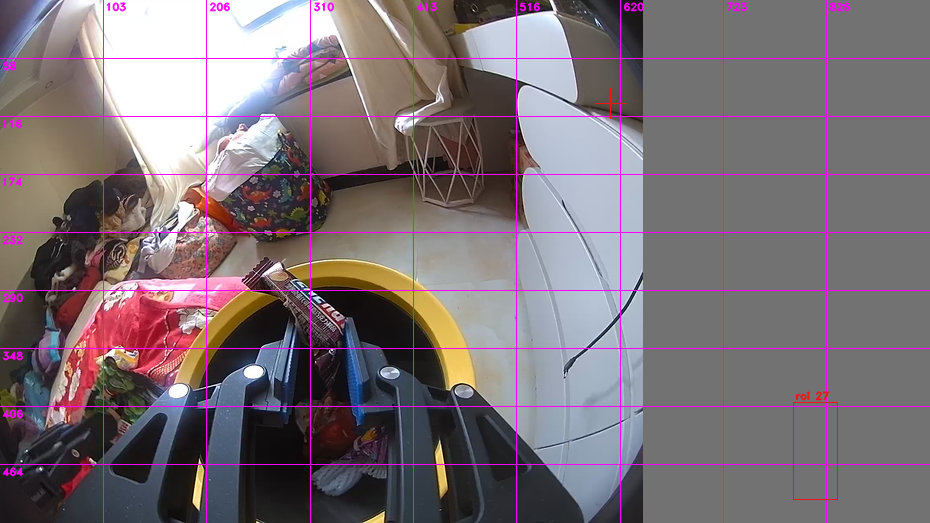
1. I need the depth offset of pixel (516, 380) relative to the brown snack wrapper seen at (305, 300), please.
12.2 inches.
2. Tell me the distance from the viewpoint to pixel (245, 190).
42.4 inches.
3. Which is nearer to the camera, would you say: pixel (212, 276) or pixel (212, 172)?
Pixel (212, 172).
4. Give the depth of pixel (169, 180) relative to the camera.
57.8 inches.
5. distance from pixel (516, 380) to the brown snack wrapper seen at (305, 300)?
26.1 inches.
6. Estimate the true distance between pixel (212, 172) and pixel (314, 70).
28.9 inches.
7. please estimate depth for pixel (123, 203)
52.2 inches.
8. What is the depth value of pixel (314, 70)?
38.0 inches.
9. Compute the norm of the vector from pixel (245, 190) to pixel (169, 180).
34.7 inches.
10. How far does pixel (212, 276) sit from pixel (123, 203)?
36.5 inches.
